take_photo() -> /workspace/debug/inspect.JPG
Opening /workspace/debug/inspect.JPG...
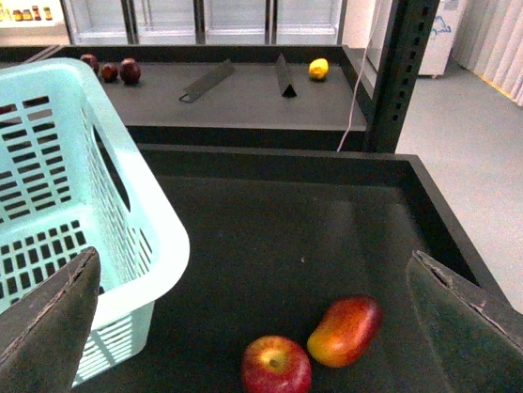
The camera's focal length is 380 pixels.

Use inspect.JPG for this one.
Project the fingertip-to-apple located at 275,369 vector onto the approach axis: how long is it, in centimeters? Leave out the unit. 17.5
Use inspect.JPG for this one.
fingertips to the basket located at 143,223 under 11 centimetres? no
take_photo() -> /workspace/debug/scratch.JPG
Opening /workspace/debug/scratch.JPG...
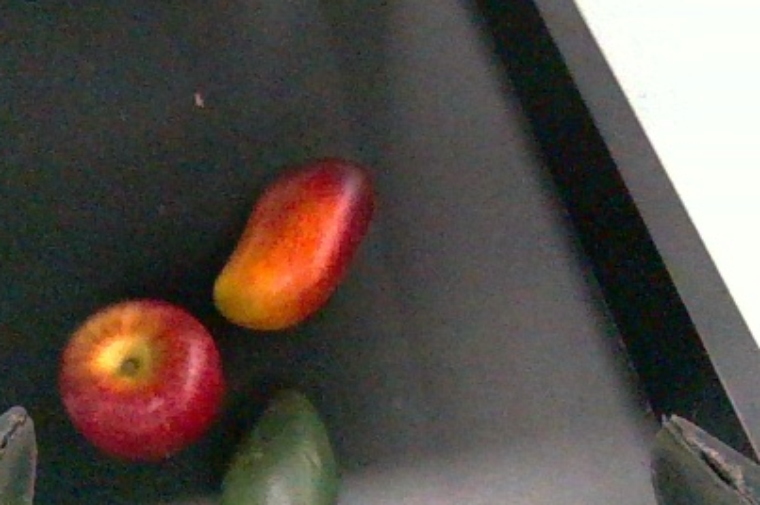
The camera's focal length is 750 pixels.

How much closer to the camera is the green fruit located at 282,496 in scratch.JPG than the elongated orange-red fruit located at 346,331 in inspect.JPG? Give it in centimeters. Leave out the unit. 11.7
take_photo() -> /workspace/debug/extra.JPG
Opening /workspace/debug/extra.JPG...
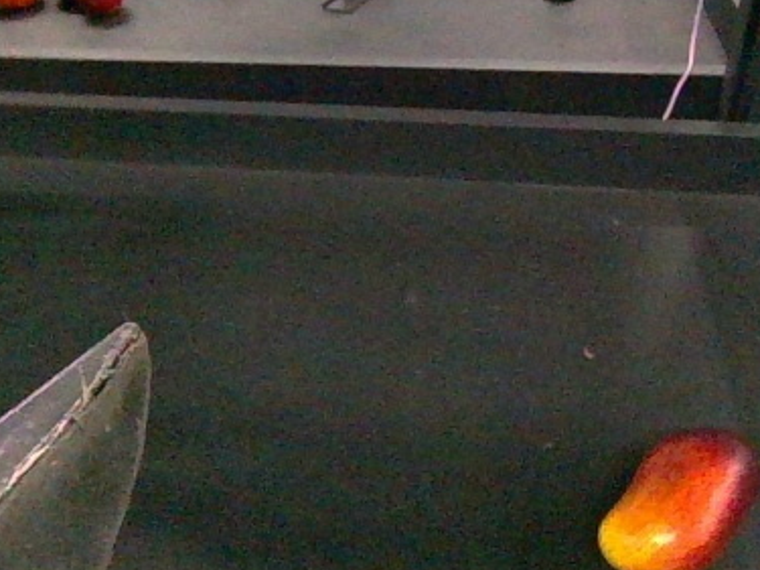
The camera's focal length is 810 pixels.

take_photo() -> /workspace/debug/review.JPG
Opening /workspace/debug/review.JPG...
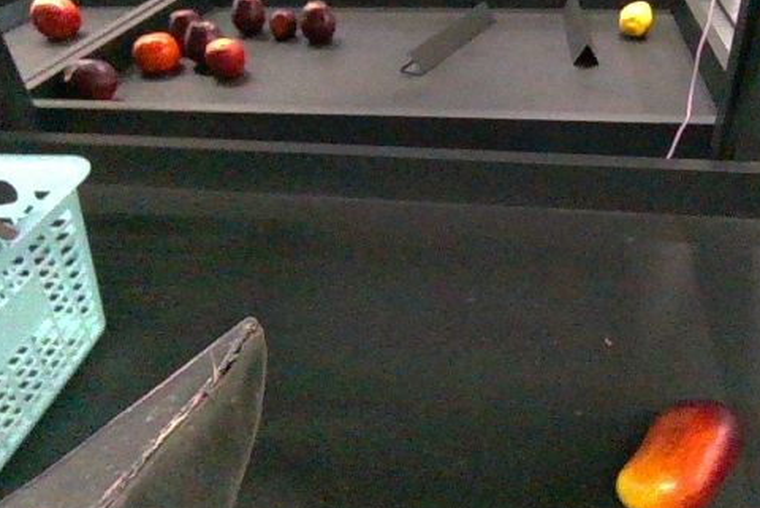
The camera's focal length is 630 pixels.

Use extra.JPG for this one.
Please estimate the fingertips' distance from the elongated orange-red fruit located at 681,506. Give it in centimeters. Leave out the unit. 42.1
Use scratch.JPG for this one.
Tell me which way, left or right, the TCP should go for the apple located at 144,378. left
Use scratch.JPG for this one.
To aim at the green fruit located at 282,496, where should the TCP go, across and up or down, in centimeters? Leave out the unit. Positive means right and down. (-0.8, 19.0)
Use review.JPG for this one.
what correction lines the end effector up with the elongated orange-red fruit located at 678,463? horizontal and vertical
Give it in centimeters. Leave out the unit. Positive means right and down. (14.2, 32.4)
